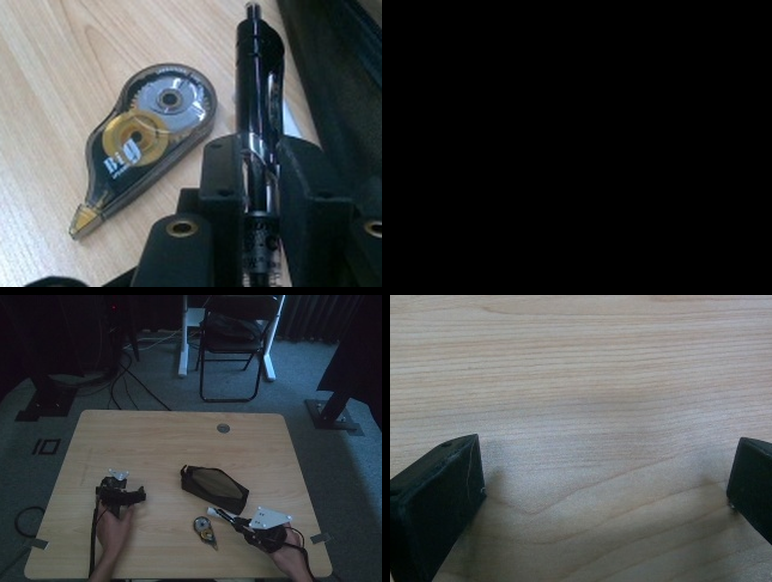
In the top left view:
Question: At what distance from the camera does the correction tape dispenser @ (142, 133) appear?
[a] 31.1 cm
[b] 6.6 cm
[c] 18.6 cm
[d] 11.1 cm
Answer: [c] 18.6 cm

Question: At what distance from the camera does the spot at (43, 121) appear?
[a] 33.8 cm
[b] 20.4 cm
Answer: [b] 20.4 cm

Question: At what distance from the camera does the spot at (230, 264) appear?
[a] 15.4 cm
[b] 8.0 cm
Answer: [b] 8.0 cm

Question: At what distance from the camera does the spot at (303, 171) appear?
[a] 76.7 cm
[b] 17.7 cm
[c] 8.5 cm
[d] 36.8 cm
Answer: [c] 8.5 cm

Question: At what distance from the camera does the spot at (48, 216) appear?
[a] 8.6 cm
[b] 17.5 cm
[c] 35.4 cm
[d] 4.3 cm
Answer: [b] 17.5 cm

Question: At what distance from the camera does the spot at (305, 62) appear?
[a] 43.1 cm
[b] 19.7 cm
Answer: [b] 19.7 cm

